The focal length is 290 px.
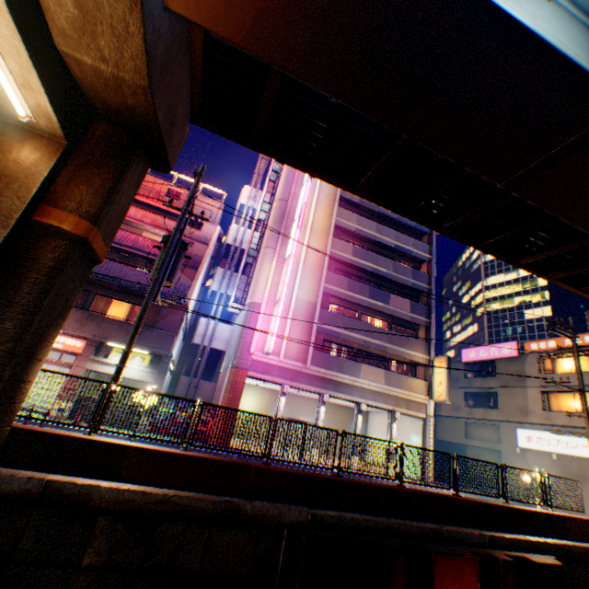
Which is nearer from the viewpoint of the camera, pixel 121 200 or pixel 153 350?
pixel 121 200

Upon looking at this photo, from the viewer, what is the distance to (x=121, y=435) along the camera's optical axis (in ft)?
46.4

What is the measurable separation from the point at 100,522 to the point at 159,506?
117cm

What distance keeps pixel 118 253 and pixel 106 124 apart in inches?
627

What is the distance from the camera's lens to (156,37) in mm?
4652

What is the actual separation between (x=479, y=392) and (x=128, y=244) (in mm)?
35001

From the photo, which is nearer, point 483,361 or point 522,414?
point 522,414

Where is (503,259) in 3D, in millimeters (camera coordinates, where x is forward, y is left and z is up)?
(11227, -7981, 1316)

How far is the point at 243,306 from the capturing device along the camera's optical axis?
21875 millimetres

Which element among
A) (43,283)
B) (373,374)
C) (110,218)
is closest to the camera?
(43,283)

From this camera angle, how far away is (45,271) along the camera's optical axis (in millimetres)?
5352

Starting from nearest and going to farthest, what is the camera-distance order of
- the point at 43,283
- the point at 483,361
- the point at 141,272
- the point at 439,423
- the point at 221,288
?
1. the point at 43,283
2. the point at 141,272
3. the point at 221,288
4. the point at 483,361
5. the point at 439,423

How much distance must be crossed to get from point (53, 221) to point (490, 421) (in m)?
34.7

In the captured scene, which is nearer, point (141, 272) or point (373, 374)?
point (141, 272)

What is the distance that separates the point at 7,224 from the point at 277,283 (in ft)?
54.7

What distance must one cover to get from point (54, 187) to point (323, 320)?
57.8 feet

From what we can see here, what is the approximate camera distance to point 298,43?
4758mm

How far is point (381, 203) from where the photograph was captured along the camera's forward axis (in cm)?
977

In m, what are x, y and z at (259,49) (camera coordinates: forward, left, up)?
(4.94, 0.58, 4.11)

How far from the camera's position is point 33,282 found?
5227 mm

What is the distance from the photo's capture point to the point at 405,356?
23031mm

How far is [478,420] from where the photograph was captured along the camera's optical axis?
29016 mm

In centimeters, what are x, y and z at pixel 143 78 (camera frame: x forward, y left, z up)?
(492, 253, 361)
